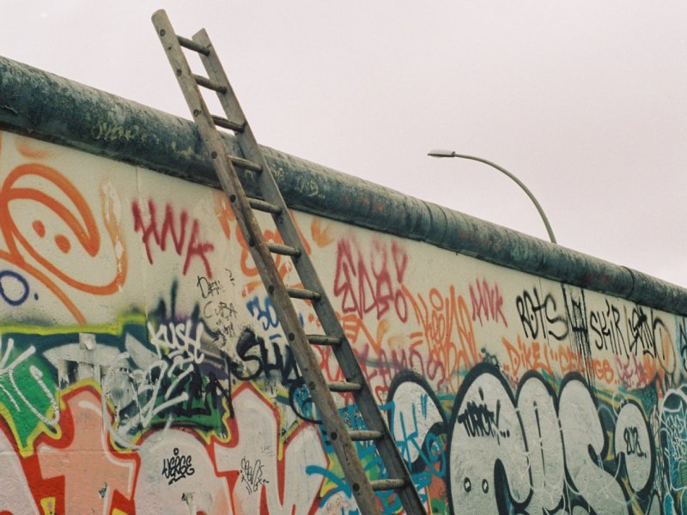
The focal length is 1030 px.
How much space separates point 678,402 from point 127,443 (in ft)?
26.3

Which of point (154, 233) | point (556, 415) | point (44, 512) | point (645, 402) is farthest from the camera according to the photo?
point (645, 402)

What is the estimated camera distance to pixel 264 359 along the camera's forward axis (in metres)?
5.68

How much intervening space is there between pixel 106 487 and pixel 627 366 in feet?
22.2

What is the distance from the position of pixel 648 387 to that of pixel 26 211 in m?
7.70

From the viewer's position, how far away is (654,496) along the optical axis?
1016cm

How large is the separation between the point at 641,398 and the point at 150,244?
673 centimetres

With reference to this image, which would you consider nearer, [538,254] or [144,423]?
[144,423]

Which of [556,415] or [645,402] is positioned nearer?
[556,415]

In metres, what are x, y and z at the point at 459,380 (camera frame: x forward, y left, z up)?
(7.50, -0.85, -0.90)

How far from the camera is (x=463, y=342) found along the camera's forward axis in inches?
301

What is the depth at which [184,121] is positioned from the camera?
5465 mm

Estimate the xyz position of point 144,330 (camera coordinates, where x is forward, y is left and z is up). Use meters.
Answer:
(4.92, 0.95, -0.35)

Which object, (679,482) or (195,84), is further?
(679,482)

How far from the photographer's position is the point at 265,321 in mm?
5754

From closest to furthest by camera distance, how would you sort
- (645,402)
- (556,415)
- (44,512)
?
(44,512)
(556,415)
(645,402)

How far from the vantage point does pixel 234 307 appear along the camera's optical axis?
18.2 ft

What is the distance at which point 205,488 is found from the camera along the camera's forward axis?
5.07 metres

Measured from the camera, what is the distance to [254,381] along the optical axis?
5.57 m

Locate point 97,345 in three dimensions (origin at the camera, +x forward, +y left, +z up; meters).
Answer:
(4.65, 1.12, -0.40)

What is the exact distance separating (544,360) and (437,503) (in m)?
2.21

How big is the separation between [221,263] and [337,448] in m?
1.22

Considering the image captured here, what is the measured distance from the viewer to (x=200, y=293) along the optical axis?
5.34 meters
